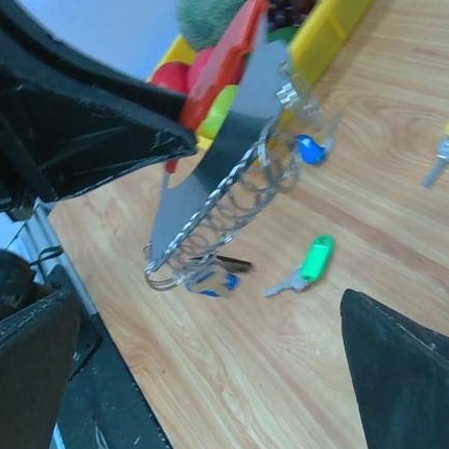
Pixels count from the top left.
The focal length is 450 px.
To be level with the green key, the gripper must still advance 6.6 in.
Ignoring sideways offset, the fruit tray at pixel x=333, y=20 is ahead of the fingertips along the gripper's pointing direction by 15.7 in.
Relative to my fingers, the fruit tray is on my right.
